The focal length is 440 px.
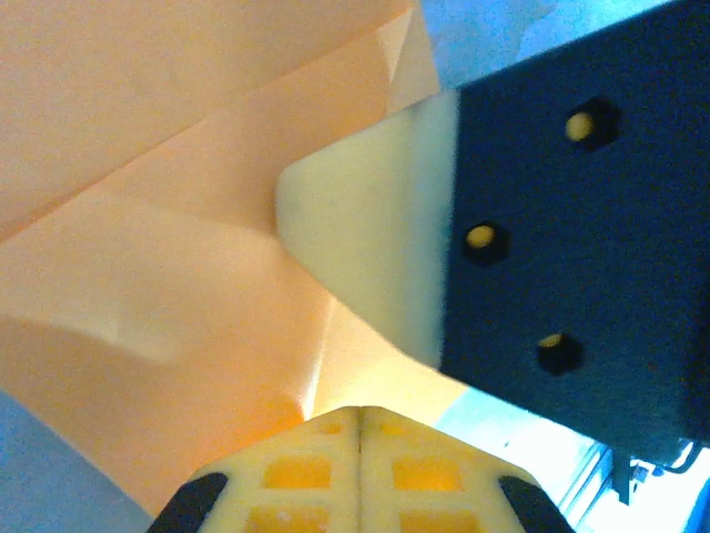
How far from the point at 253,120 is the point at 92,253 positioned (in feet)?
0.111

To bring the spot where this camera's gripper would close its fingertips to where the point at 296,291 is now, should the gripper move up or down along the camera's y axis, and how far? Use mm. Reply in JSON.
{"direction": "up", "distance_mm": 25}

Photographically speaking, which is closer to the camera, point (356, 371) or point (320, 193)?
point (320, 193)

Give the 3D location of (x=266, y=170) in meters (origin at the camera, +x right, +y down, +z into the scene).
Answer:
(-0.016, -0.017, 0.079)

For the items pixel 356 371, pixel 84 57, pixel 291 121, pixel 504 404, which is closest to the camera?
pixel 84 57

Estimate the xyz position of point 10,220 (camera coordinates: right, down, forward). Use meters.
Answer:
(-0.046, -0.006, 0.058)

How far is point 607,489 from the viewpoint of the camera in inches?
11.13

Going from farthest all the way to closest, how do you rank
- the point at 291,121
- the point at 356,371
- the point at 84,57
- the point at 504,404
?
the point at 504,404
the point at 356,371
the point at 291,121
the point at 84,57

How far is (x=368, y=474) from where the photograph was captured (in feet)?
0.210

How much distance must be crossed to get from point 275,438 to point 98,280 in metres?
0.039

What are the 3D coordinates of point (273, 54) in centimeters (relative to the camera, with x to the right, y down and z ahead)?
(-1.4, -3.7, 7.5)

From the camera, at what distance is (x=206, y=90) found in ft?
0.229

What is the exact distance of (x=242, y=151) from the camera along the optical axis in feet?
0.248

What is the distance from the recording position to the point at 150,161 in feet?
0.219

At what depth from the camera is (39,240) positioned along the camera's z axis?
0.060m

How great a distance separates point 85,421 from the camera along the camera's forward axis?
7.0 cm

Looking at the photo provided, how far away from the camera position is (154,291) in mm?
72

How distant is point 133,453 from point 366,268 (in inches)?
2.10

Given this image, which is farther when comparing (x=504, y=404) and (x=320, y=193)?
(x=504, y=404)

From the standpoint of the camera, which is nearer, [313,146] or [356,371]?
[313,146]

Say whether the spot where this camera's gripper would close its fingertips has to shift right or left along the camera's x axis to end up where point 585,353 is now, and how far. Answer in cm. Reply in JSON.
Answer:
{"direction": "right", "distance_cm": 2.8}

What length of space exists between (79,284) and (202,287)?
1.9cm

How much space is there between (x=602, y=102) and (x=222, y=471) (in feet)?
0.229

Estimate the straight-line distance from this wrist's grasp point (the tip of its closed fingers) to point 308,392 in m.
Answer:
0.012

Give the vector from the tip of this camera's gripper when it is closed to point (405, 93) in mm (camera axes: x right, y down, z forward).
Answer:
(10, -68, 1)

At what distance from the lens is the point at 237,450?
0.090 metres

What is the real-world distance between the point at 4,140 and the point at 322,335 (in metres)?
0.064
